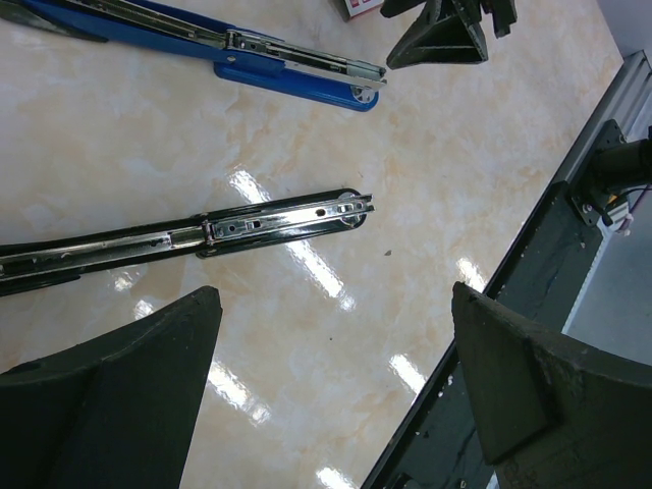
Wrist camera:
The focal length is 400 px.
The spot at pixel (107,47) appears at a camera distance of 27 centimetres.
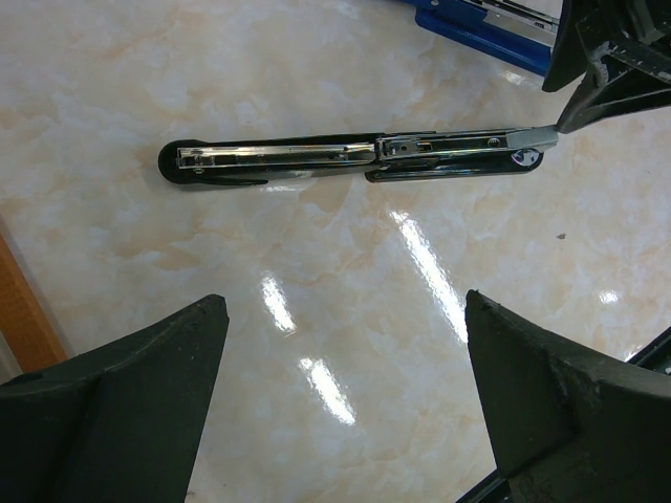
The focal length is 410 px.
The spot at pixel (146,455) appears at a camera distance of 9 centimetres.
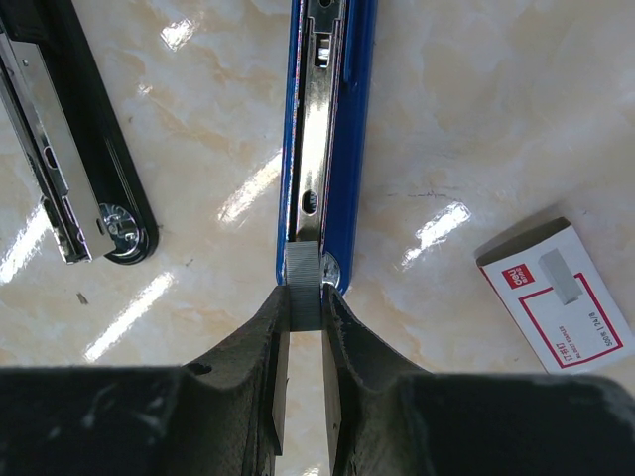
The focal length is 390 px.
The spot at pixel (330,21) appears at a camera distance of 13 centimetres.
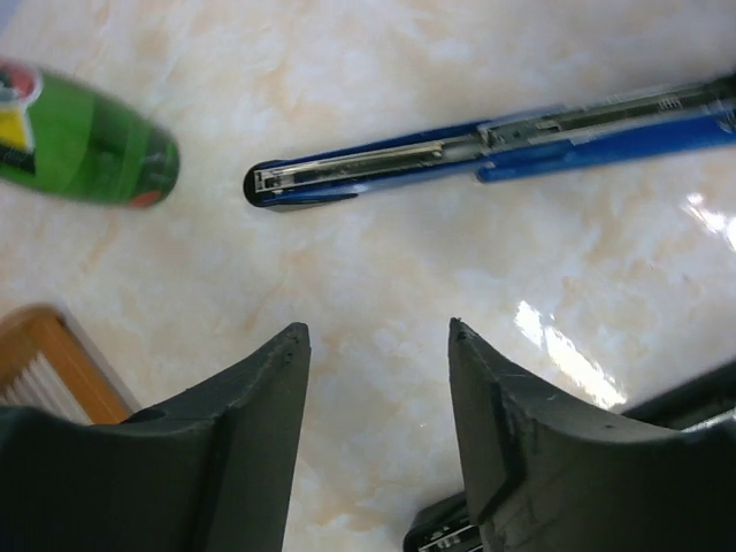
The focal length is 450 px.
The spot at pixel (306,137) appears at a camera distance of 29 centimetres.
